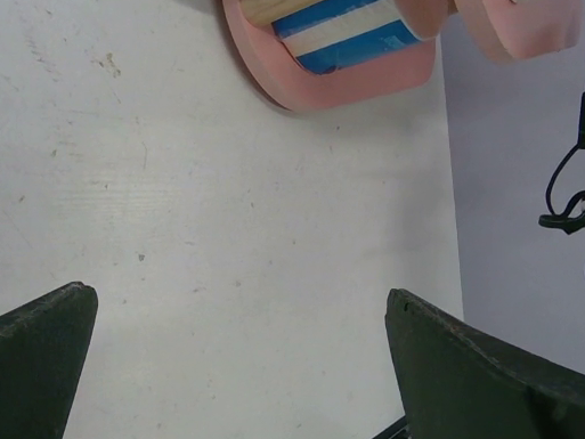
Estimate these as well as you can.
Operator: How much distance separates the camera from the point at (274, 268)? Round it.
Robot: Its depth is about 17 inches.
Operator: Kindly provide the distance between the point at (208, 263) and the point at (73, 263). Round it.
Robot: 4 inches or so.
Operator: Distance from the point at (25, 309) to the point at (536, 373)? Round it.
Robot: I'd say 4 inches.
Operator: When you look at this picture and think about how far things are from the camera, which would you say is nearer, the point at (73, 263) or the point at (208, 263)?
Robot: I'd say the point at (73, 263).
